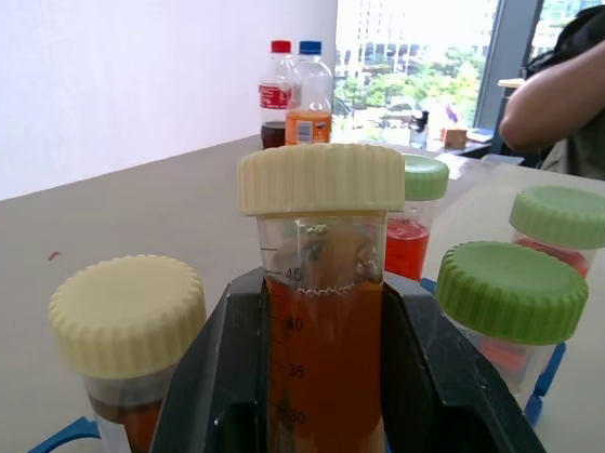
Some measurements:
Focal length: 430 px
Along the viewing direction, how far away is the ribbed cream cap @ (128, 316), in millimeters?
99 millimeters.
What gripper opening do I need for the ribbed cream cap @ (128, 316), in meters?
0.037 meters.
